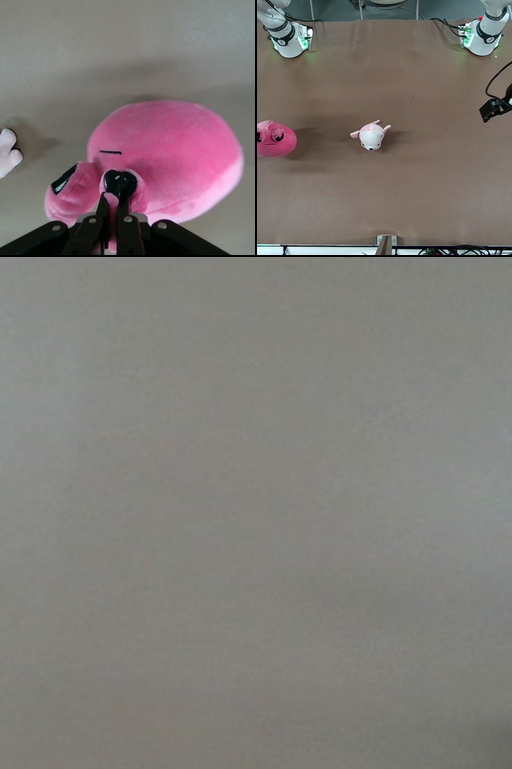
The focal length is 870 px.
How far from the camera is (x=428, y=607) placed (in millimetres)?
594

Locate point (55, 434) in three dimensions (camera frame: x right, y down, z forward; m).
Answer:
(-0.133, -0.051, 0.570)

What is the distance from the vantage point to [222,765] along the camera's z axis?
586 mm

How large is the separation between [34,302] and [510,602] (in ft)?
1.226

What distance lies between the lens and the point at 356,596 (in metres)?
0.590

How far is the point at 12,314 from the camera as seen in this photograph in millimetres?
566

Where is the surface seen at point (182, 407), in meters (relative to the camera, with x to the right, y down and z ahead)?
(-0.049, -0.068, 0.576)

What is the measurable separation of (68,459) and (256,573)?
0.146 m

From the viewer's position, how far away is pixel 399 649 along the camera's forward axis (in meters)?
0.593

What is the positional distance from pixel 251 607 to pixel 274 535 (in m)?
0.050

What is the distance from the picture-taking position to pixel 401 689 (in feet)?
1.949

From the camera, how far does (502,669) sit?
0.599 metres

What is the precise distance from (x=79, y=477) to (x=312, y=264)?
20.4 cm

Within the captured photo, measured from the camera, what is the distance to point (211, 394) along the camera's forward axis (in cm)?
57.8

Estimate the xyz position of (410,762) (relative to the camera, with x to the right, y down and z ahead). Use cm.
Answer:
(10.6, 17.4, 59.6)

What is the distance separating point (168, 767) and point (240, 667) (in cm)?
8.6

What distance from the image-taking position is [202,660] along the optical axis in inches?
22.93

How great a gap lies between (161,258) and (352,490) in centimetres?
19.5
